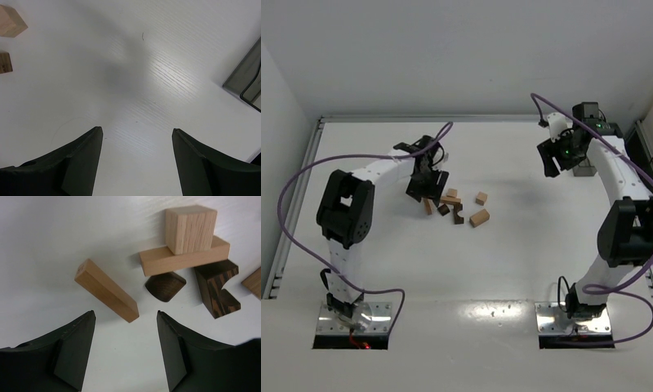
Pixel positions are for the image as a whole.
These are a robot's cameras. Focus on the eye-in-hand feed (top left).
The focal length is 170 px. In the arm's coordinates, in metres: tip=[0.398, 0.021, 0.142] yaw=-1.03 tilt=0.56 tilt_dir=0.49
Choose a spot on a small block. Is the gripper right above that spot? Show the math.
Small block: at (2, 62)
Going straight down, the gripper lands at: (133, 92)
Offset right in the picture ≈ -0.198 m
Offset up in the picture ≈ 0.053 m
Picture right, in the arm's axes = (cos(yaw), sin(yaw)) = (cos(-1.03), sin(-1.03)) = (0.515, -0.857)
Picture up, in the arm's axes = (-sin(yaw), cos(yaw)) = (0.857, 0.515)
Move = offset right · picture right + offset up · picture up = -0.198 · (0.515, -0.857) + 0.053 · (0.857, 0.515) = (-0.057, 0.197) m
Target = tip + move = (0.398, 0.021) + (-0.057, 0.197) = (0.341, 0.218) m
Length of the move = √((-0.057)² + 0.197²) = 0.205 m
Lined up (within 0.02 m)? 0.205 ≥ 0.02, so no
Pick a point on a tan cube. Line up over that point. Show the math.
Tan cube: at (10, 20)
Going straight down, the gripper lands at: (133, 92)
Offset right in the picture ≈ -0.168 m
Offset up in the picture ≈ 0.109 m
Picture right, in the arm's axes = (cos(yaw), sin(yaw)) = (cos(-1.03), sin(-1.03)) = (0.515, -0.857)
Picture up, in the arm's axes = (-sin(yaw), cos(yaw)) = (0.857, 0.515)
Move = offset right · picture right + offset up · picture up = -0.168 · (0.515, -0.857) + 0.109 · (0.857, 0.515) = (0.007, 0.200) m
Target = tip + move = (0.398, 0.021) + (0.007, 0.200) = (0.405, 0.221) m
Length of the move = √(0.007² + 0.200²) = 0.200 m
Already lined up (within 0.02 m)? 0.200 ≥ 0.02, so no
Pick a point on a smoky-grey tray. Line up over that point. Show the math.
Smoky-grey tray: at (259, 83)
Going straight down, the gripper lands at: (133, 92)
Offset right in the picture ≈ 0.223 m
Offset up in the picture ≈ 0.013 m
Picture right, in the arm's axes = (cos(yaw), sin(yaw)) = (cos(-1.03), sin(-1.03)) = (0.515, -0.857)
Picture up, in the arm's axes = (-sin(yaw), cos(yaw)) = (0.857, 0.515)
Move = offset right · picture right + offset up · picture up = 0.223 · (0.515, -0.857) + 0.013 · (0.857, 0.515) = (0.126, -0.184) m
Target = tip + move = (0.398, 0.021) + (0.126, -0.184) = (0.524, -0.163) m
Length of the move = √(0.126² + (-0.184)²) = 0.223 m
Already lined up (within 0.02 m)? 0.223 ≥ 0.02, so no
